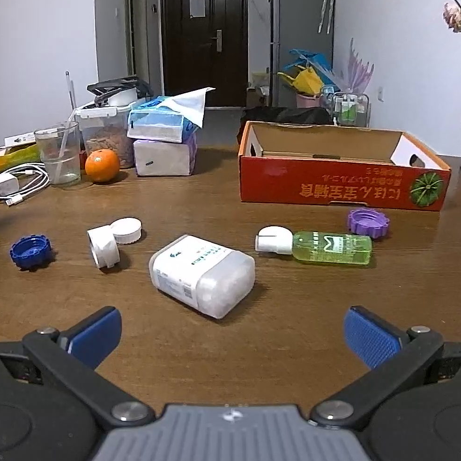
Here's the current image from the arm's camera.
### Is there more horizontal room between the green bottle seen at [323, 246] and the left edge of the photo than between it and the right edge?
Yes.

### If a spotlight sweeping sideways lit the blue cap seen at [32, 251] first and then the purple cap seen at [368, 221], which way was it moving, right or left?
Right.

### If the blue cap seen at [32, 251] were pushed toward the left edge of the photo, would it get horizontally farther from the purple cap seen at [368, 221]?
Yes.

### Reading the picture like a line of English text, which of the small white jar seen at [103, 246] or the green bottle seen at [323, 246] would you reach first?
The small white jar.

